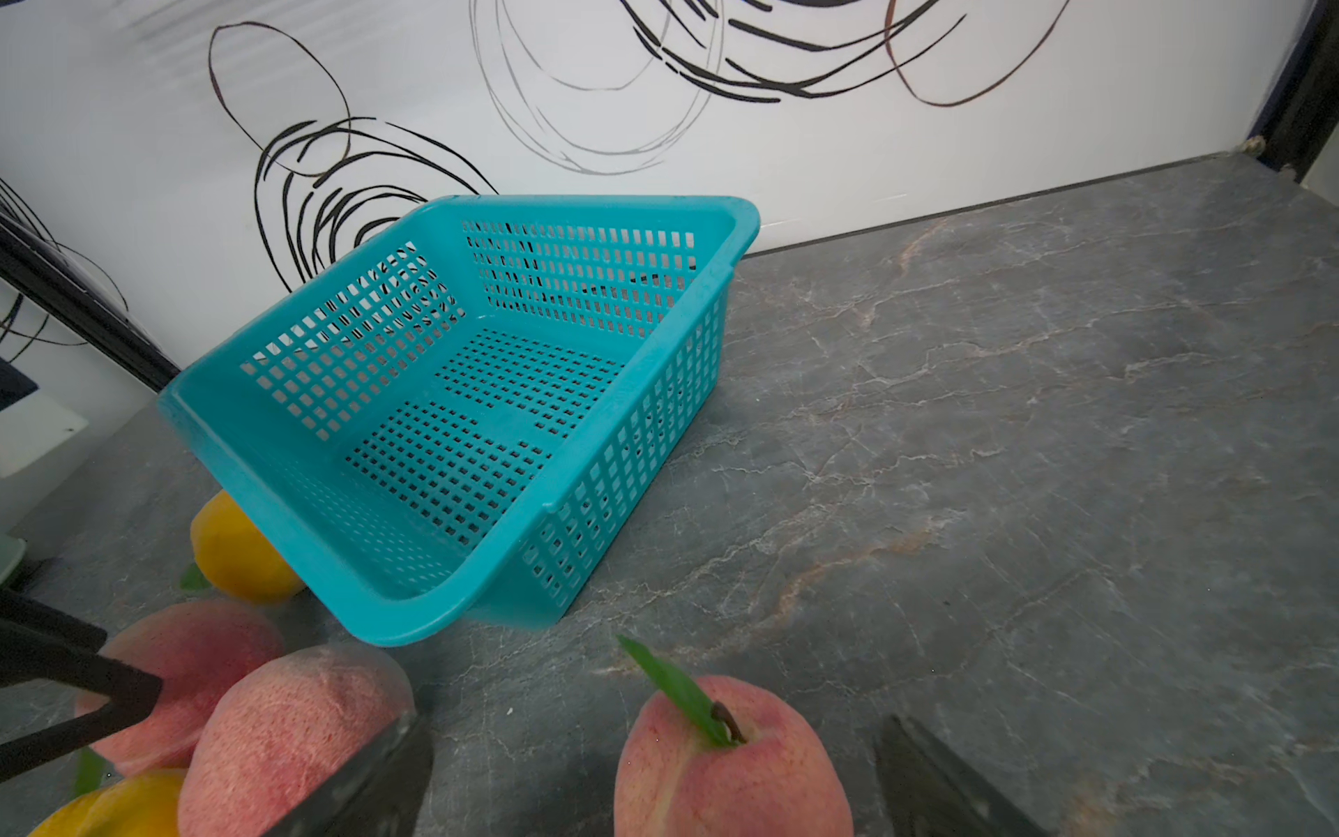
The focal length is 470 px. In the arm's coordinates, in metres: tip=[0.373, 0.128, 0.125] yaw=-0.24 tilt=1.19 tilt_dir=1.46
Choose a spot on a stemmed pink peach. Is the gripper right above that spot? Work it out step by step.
Stemmed pink peach: at (731, 761)
Going straight down, the gripper lands at: (722, 736)
Offset right in the image ~ 0.002 m
Offset up in the image ~ -0.006 m
Image right, in the arm's axes = (cos(yaw), sin(yaw)) = (cos(-0.24), sin(-0.24)) = (0.971, -0.238)
Image up, in the arm's axes = (-sin(yaw), cos(yaw)) = (0.238, 0.971)
Move = offset right * image right + offset up * image up = 0.002 * (0.971, -0.238) + (-0.006) * (0.238, 0.971) = (0.001, -0.006) m
Target = tip + move = (0.373, 0.128) + (0.001, -0.006) = (0.374, 0.122) m
Distance to move = sqrt(0.001**2 + (-0.006)**2) = 0.006 m
Lined up (within 0.02 m)? 0.006 < 0.02, so yes
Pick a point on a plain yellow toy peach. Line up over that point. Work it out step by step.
Plain yellow toy peach: at (239, 552)
Going straight down, the gripper lands at: (722, 736)
Offset right in the image ~ -0.281 m
Offset up in the image ~ 0.096 m
Image right, in the arm's axes = (cos(yaw), sin(yaw)) = (cos(-0.24), sin(-0.24)) = (0.971, -0.238)
Image up, in the arm's axes = (-sin(yaw), cos(yaw)) = (0.238, 0.971)
Move = offset right * image right + offset up * image up = -0.281 * (0.971, -0.238) + 0.096 * (0.238, 0.971) = (-0.250, 0.160) m
Target = tip + move = (0.373, 0.128) + (-0.250, 0.160) = (0.123, 0.288) m
Distance to move = sqrt((-0.250)**2 + 0.160**2) = 0.297 m
Lined up already (within 0.02 m)? 0.297 >= 0.02, so no
